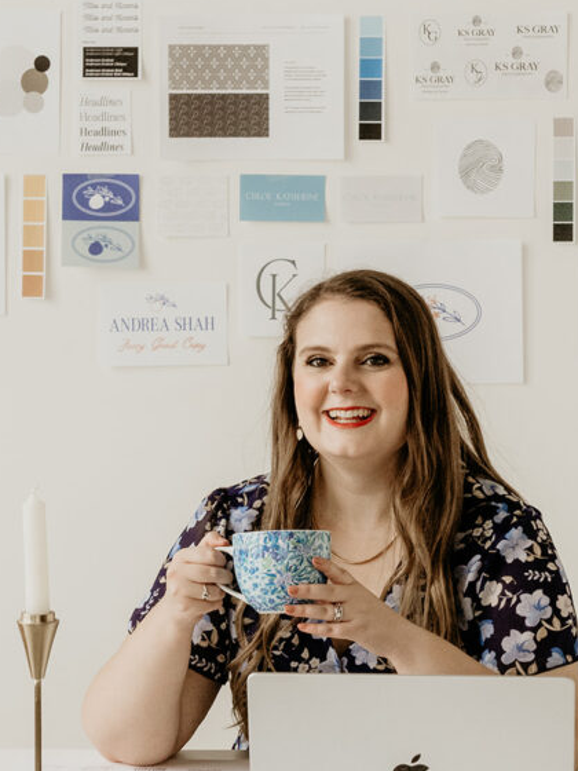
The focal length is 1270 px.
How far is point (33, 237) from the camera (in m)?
2.598
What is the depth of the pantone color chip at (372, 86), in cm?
257.0
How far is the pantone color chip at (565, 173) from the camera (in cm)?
256.6
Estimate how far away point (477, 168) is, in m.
2.568
